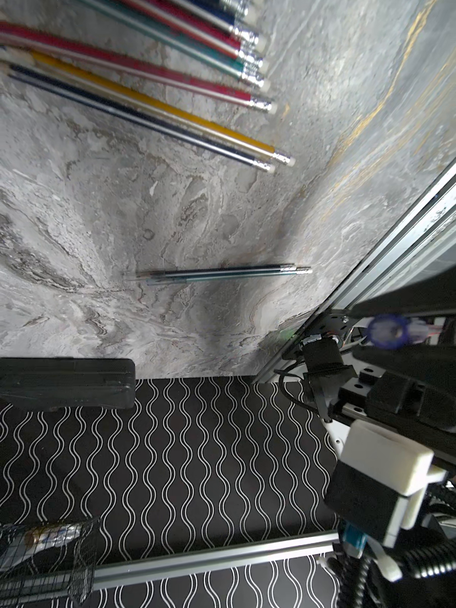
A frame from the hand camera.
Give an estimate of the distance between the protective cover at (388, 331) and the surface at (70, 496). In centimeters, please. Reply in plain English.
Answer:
Looks like 73 cm.
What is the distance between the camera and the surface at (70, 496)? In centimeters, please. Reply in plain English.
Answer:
Somewhere near 53 cm.
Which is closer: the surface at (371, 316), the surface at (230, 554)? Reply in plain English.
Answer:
The surface at (371, 316), I think.
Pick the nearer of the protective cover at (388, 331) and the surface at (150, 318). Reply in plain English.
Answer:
The protective cover at (388, 331) is closest.
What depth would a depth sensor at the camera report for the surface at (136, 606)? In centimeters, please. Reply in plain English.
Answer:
Estimated at 44 cm.
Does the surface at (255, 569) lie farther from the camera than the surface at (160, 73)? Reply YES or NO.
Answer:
YES
